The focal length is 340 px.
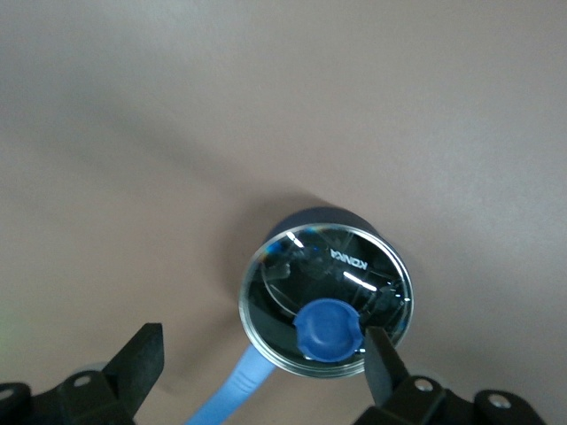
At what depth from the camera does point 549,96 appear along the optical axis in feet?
1.162

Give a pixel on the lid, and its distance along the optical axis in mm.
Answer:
(355, 271), 364 mm

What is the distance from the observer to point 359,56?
35.7cm

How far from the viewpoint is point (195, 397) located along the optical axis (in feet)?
1.583

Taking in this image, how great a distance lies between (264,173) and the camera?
0.394 meters

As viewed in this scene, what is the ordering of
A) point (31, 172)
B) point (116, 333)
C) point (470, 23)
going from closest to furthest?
point (470, 23) < point (31, 172) < point (116, 333)

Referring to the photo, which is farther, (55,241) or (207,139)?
(55,241)

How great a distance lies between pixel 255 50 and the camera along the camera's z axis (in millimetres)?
362

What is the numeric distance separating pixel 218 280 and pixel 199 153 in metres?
0.158

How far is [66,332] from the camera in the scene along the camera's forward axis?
46.6 cm

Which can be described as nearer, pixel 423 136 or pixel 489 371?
pixel 423 136

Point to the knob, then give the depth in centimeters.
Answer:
[329, 328], 30.0 centimeters

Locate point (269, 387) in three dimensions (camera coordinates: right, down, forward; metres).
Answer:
(-0.022, 0.233, 0.465)

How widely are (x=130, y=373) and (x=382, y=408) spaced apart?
0.277 feet

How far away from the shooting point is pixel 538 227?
1.277 ft

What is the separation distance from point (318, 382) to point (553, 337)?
0.298 m

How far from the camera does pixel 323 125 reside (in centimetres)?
37.7

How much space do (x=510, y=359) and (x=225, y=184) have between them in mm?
419

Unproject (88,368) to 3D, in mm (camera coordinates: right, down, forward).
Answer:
(-280, 215, 480)
